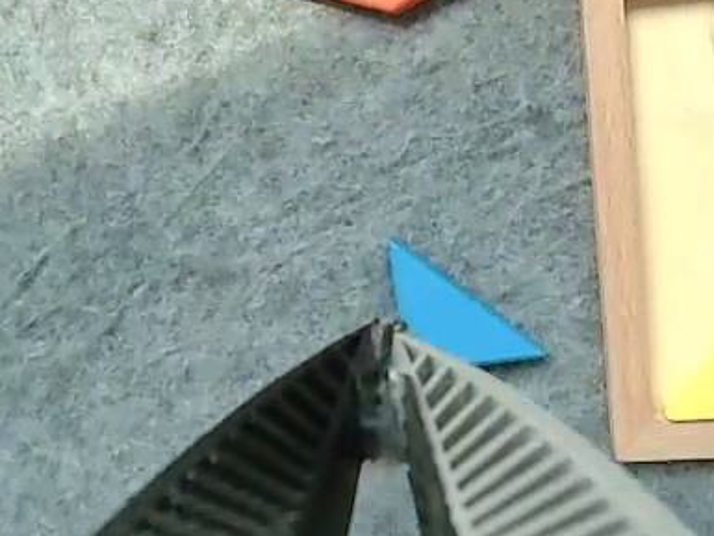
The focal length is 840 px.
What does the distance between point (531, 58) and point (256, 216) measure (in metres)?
0.081

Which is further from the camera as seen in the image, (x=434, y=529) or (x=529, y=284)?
(x=529, y=284)

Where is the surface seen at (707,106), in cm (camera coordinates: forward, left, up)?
(19.1, -8.3, 3.8)

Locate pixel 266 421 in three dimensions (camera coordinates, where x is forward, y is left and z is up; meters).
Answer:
(0.108, 0.011, -0.019)

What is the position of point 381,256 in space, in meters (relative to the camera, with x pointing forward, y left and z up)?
(0.215, -0.006, 0.003)

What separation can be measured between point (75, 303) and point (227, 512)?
0.154m

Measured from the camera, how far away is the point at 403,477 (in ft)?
0.727

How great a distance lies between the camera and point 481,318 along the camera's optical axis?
20.3 cm

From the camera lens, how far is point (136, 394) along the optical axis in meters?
0.234

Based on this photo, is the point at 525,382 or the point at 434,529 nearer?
the point at 434,529

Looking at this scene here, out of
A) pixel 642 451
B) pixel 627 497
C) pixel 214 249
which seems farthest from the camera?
pixel 214 249

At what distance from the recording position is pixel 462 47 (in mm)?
202

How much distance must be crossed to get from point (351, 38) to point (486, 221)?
2.25 inches

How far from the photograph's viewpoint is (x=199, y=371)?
22.9 centimetres

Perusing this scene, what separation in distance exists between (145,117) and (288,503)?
149mm

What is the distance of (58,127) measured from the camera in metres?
0.226

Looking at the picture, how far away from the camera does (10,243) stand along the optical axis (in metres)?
0.234

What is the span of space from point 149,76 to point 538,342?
0.395 feet

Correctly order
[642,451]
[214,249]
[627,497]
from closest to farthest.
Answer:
[627,497], [642,451], [214,249]

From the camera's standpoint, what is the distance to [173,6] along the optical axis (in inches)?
8.46

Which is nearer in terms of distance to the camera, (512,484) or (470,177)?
(512,484)

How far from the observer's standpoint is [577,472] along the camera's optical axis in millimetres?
92

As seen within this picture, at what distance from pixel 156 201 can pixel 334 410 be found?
0.422 ft
